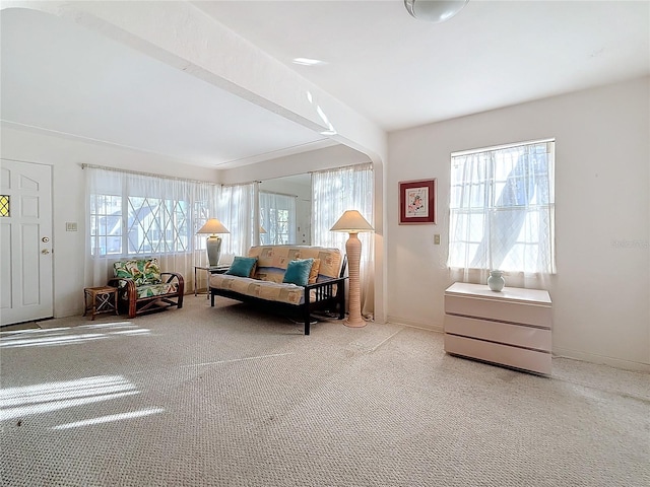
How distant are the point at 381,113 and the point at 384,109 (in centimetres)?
11

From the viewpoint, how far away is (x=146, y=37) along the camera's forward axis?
143cm

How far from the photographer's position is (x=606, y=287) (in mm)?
2520

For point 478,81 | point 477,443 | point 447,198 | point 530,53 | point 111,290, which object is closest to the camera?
point 477,443

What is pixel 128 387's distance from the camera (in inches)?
85.3

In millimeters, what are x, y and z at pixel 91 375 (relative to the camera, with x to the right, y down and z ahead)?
(-1834, 1043, 2326)

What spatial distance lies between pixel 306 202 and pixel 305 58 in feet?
8.53

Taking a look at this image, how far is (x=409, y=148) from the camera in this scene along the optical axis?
3.55 meters

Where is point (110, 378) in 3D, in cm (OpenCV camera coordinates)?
(-166, 105, 228)

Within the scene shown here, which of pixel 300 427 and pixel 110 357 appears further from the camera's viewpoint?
pixel 110 357

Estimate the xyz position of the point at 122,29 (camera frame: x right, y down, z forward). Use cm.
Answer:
(-92, -97, 135)

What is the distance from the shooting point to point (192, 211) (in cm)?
539

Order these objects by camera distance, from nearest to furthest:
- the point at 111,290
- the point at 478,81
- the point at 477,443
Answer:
the point at 477,443, the point at 478,81, the point at 111,290

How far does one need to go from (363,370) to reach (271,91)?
7.43 ft

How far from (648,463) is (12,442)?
10.8 feet

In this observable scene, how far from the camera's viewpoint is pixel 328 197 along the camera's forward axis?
427cm

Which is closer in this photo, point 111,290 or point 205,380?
point 205,380

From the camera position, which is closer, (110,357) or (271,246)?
(110,357)

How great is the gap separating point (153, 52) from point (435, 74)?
6.41ft

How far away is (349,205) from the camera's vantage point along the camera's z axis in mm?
4059

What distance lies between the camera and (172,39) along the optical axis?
1531mm

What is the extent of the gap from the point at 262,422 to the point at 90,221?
4102 mm

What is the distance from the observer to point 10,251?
3.60m
